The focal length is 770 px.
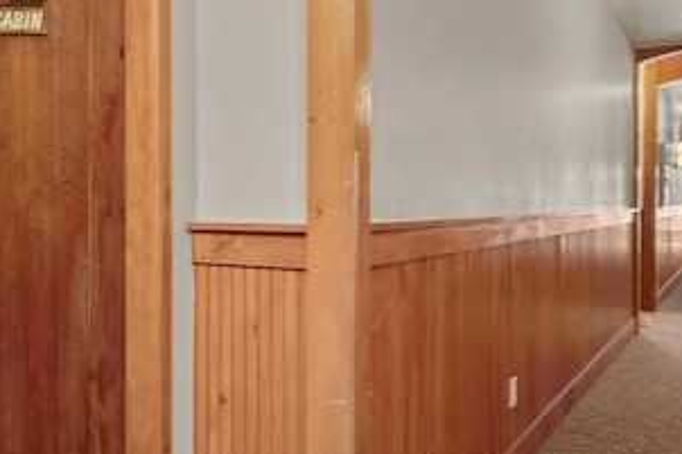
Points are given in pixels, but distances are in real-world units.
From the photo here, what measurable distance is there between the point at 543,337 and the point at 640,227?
12.9ft

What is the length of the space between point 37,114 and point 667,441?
309 centimetres

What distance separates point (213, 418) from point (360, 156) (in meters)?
0.74

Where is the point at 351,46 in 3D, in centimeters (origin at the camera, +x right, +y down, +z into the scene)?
(2, -38, 167)

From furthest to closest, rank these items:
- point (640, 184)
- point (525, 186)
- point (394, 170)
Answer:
1. point (640, 184)
2. point (525, 186)
3. point (394, 170)

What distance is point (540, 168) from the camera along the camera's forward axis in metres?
3.74

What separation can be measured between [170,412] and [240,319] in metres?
0.28

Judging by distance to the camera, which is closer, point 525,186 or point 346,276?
point 346,276

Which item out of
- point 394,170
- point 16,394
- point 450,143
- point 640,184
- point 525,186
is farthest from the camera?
point 640,184

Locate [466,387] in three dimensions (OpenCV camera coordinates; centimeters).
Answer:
(40, 52, 255)

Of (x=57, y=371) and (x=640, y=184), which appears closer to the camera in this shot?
(x=57, y=371)

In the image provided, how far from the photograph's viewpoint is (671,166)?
12.7 meters

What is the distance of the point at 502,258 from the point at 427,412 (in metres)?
0.92

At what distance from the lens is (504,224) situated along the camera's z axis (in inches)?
116

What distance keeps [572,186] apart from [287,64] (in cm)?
305

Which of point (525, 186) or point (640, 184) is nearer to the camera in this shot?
point (525, 186)

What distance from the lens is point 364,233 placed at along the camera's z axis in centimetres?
173

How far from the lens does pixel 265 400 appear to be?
1.80 metres

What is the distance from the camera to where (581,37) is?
4669 mm

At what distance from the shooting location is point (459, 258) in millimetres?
2479

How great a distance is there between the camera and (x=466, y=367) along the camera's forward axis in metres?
2.54

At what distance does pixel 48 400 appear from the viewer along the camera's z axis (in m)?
1.60

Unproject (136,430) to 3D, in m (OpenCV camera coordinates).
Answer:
(-0.49, 0.48, 1.78)
